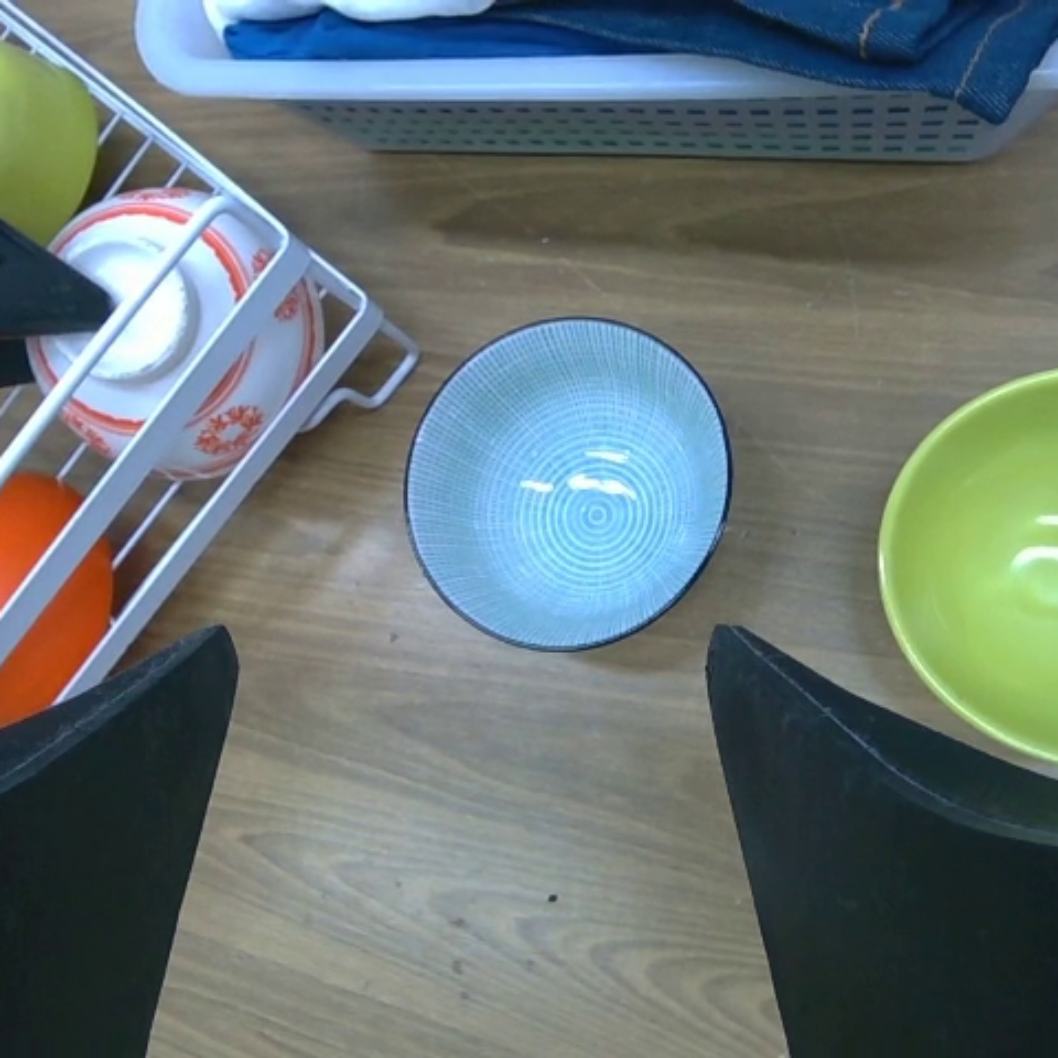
Query: I need the width of the blue bowl @ (571, 452). A rough figure will do.
Result: That'd be about 0.11 meters.
Query: What's nearer the camera in this picture, the lime-yellow bowl @ (1041, 519) or the blue bowl @ (571, 452)?
Result: The lime-yellow bowl is the nearer one.
